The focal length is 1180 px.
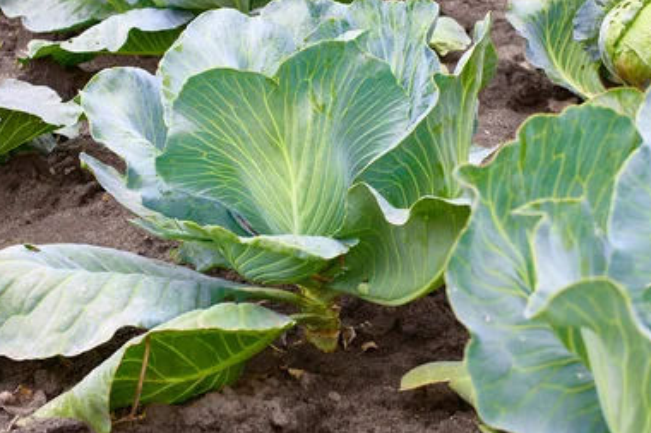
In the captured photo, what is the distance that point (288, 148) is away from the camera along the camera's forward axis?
200 centimetres

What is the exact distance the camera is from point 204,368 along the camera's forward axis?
6.72 ft

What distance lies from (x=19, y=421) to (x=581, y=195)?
106 cm

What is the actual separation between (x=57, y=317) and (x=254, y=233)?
1.27 feet

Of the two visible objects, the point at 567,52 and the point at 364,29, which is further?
the point at 567,52

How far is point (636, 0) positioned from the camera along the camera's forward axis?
2.85 metres

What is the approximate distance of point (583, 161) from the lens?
5.24ft

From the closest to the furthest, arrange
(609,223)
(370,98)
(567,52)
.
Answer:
(609,223), (370,98), (567,52)

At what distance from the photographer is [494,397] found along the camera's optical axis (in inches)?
59.0

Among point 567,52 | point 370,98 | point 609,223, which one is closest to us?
point 609,223

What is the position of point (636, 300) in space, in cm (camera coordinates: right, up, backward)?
(38, -10, -147)

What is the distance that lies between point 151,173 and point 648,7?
1.36 m

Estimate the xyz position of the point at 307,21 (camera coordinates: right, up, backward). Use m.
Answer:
(-0.03, 0.37, -2.24)

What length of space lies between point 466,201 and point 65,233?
123cm

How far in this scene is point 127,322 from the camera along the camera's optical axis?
80.1 inches

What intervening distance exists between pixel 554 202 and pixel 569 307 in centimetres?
14

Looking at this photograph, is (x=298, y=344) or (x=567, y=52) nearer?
(x=298, y=344)

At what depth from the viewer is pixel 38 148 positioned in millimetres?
3002

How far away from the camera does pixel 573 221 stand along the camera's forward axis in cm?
142

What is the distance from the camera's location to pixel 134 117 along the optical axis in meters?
2.22

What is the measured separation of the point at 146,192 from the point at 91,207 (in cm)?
72

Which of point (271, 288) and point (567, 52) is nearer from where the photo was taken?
point (271, 288)

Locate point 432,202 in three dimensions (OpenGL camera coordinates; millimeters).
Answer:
(168, 22, -1860)
